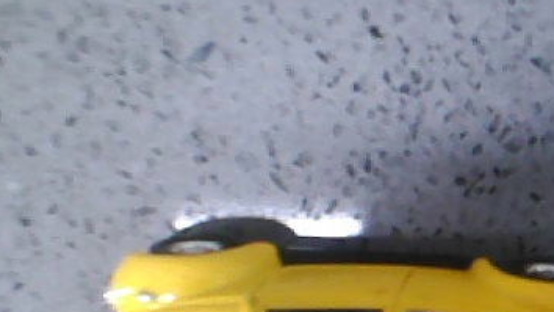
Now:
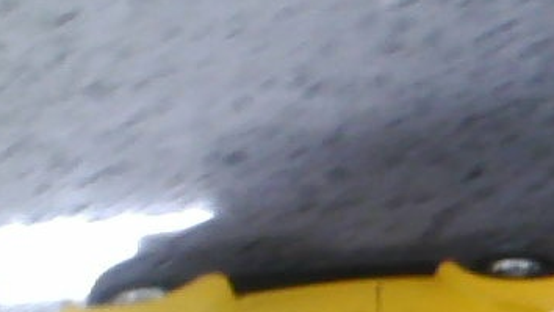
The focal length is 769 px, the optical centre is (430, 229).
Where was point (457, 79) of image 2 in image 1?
out of view
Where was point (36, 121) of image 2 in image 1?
[488, 85]
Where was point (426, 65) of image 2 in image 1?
out of view
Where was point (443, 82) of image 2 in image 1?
out of view
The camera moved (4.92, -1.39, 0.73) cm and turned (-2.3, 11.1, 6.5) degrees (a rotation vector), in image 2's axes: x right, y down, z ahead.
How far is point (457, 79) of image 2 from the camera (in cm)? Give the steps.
In image 1: out of view, so can't triangulate
Depth: about 14.3 cm
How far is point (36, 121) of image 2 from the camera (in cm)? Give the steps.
In image 1: (488, 85)
Lens distortion: small
Corrected for the turn = (488, 85) rotated by (2.3, -11.1, -6.5) degrees = (320, 55)
Shift in x = 320 - 36 = 284 px
Pixels from centre = 320 - 430 = -110 px
Depth = (focal length * move right - pixels from centre * move ahead) / shift = (769 * 4.92 - (-110) * 0.73) / 284 = (3783.48 - (-80.3)) / 284 = 3863.78 / 284 = 13.6 cm
